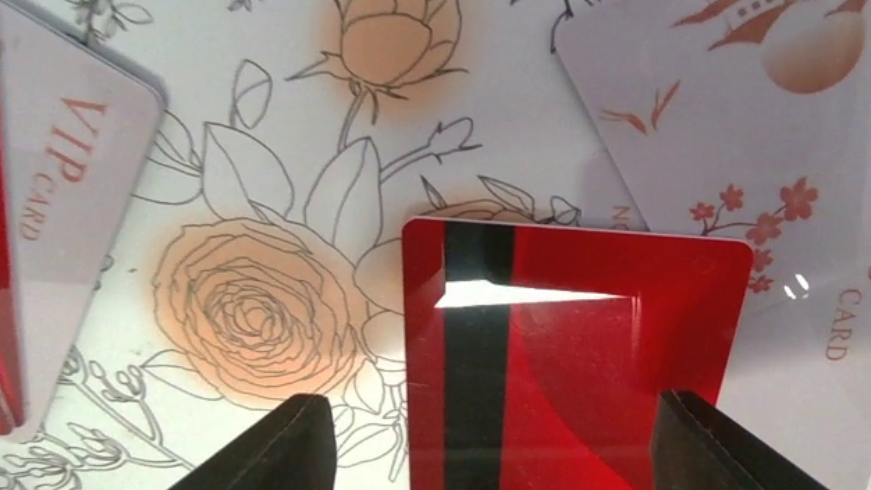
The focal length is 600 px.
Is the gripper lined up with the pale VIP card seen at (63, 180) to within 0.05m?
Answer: no
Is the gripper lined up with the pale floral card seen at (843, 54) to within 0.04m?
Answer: no
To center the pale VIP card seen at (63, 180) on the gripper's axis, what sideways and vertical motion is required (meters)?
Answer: left: 0.071m / up: 0.035m
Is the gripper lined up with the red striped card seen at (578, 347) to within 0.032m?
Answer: yes
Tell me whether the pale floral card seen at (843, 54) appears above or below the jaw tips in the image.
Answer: above
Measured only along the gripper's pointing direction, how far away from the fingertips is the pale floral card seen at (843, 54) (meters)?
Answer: 0.009m
